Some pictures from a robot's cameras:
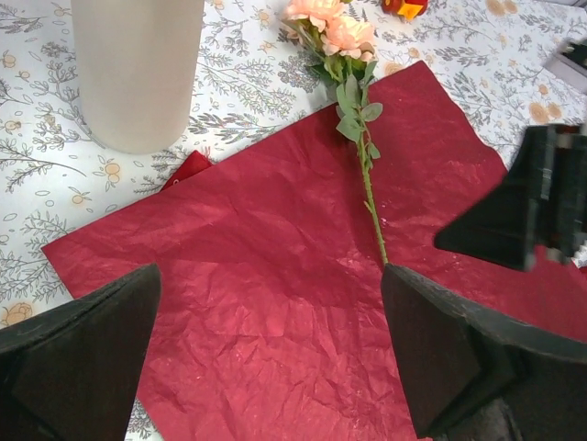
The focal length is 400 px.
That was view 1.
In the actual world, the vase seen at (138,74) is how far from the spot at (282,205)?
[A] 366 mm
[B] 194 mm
[B] 194 mm
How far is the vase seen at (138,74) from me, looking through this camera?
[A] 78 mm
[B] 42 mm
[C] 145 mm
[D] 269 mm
[D] 269 mm
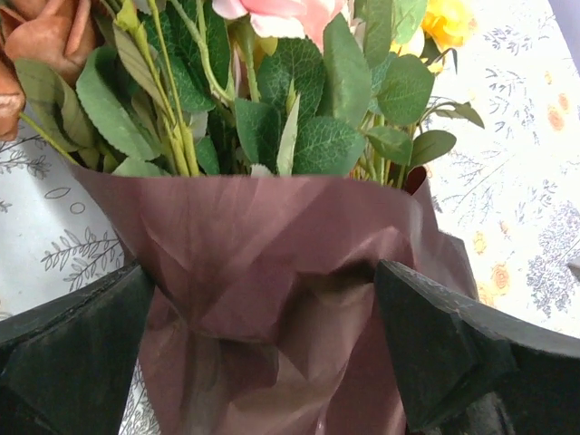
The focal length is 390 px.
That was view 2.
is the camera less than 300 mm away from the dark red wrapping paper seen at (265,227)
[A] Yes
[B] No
[A] Yes
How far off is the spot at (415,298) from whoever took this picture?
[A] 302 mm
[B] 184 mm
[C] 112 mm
[C] 112 mm
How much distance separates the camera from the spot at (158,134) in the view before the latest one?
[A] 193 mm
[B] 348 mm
[B] 348 mm
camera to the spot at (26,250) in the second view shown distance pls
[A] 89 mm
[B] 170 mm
[B] 170 mm
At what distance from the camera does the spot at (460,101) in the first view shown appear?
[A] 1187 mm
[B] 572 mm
[B] 572 mm
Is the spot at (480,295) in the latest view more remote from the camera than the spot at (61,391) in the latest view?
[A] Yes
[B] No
[A] Yes
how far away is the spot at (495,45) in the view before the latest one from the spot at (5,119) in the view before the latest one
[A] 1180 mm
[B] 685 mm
[B] 685 mm
